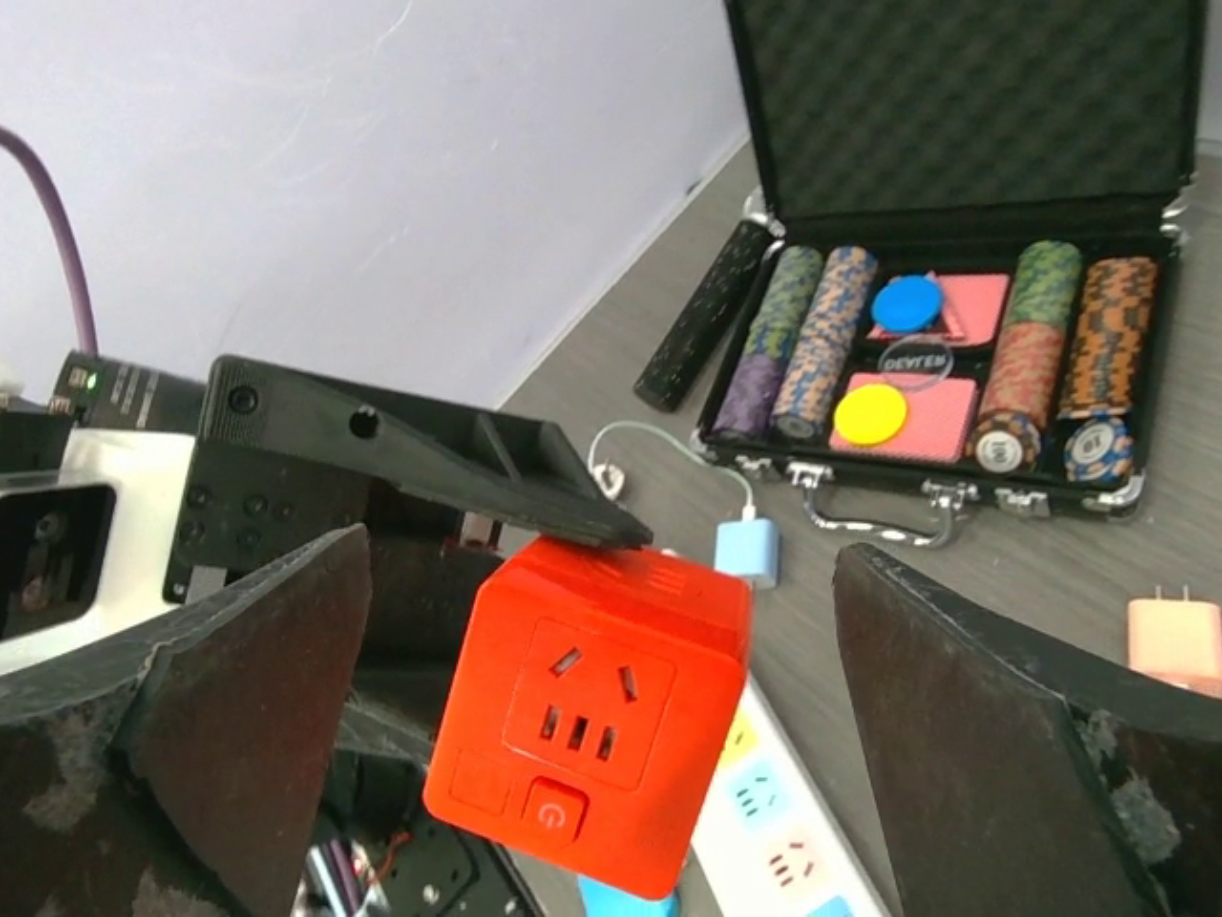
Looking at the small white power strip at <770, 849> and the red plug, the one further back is the small white power strip.
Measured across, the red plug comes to six centimetres.
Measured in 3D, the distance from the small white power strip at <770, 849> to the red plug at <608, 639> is thirty-six centimetres.
